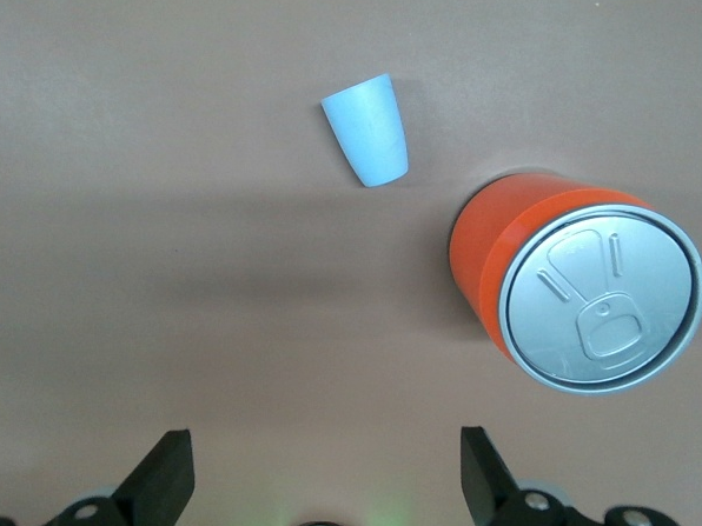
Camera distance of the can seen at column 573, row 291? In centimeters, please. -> 36.1 centimeters from the camera.
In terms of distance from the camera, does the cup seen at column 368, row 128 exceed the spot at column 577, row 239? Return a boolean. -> true
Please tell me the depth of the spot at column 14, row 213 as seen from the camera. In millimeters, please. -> It's 586 millimeters away.
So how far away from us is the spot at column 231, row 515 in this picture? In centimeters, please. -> The depth is 69.7 centimeters.
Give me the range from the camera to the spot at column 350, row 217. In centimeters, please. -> Maybe 56.5 centimeters.
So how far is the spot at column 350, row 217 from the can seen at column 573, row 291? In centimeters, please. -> Best guess: 28.2 centimeters.
